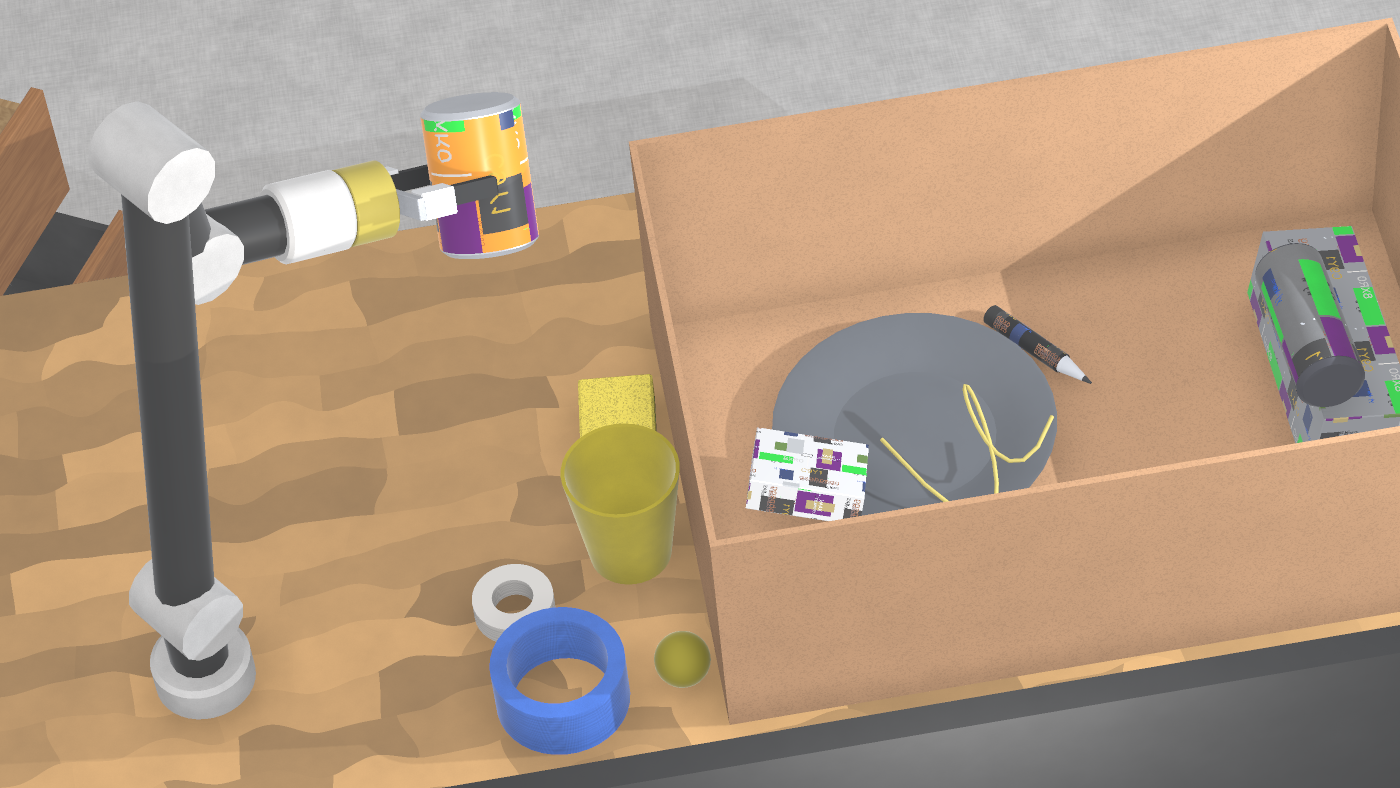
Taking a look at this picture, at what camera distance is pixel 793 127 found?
3.278 metres

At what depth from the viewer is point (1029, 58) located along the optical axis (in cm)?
471.9

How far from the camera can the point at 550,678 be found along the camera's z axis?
10.573 feet

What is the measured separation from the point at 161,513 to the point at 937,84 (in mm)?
1810

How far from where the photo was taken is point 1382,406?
3.236 m

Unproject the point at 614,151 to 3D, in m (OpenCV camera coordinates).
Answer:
(-0.094, -0.266, 4.672)

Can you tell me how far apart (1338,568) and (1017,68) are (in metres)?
1.637

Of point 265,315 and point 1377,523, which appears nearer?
point 1377,523

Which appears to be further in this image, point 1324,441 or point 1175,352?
point 1175,352

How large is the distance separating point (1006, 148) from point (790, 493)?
0.333 meters

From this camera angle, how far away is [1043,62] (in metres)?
4.713

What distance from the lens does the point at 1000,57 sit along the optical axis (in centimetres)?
472.3

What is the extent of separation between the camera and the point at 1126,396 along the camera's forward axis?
3.354 metres

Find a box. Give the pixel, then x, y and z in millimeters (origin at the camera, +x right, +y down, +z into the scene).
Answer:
(807, 476), at (82, 63, 3249)

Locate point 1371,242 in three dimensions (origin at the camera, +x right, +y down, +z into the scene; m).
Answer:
(0.543, -0.123, 3.438)

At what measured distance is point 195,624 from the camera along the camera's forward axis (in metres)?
3.133

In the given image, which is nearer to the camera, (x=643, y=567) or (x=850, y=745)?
(x=850, y=745)

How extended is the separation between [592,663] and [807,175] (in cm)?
42.1
